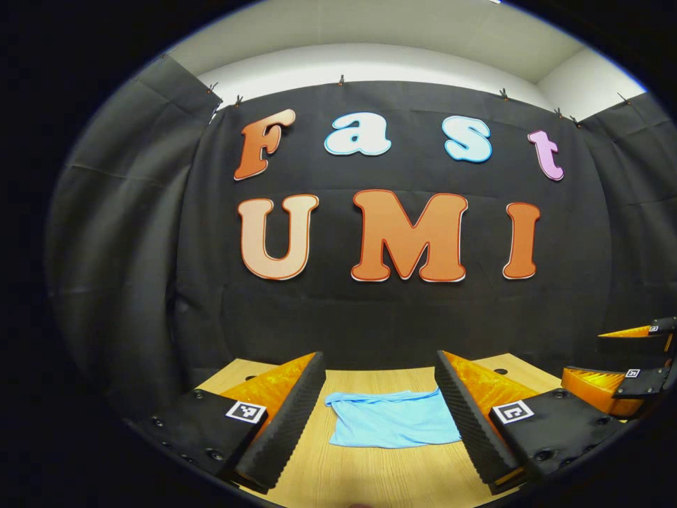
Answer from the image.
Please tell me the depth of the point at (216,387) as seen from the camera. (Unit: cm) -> 49.5 cm
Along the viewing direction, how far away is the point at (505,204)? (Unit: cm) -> 63.9 cm
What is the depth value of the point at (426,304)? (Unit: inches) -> 27.5 in
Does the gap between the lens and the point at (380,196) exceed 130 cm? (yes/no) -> No
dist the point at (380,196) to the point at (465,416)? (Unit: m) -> 0.704 m
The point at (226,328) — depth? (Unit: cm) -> 77.5 cm
